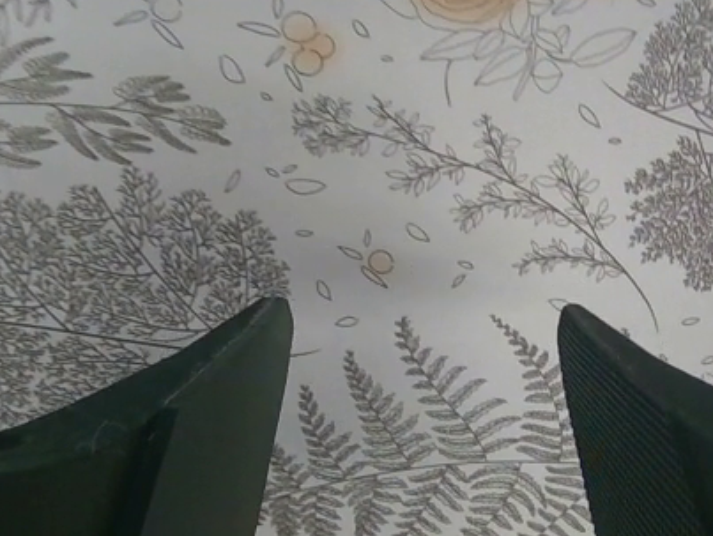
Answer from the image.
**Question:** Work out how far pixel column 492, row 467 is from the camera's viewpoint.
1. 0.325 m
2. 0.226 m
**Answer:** 2

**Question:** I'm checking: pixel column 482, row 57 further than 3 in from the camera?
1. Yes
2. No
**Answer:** 1

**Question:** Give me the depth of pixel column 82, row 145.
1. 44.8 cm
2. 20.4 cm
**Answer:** 2

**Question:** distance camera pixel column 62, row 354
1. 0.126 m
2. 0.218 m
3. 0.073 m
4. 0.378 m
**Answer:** 2

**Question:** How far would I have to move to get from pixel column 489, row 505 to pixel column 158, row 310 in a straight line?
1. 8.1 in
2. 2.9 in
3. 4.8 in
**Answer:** 3

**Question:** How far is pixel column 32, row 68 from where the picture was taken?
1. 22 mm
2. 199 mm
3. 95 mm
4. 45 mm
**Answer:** 2

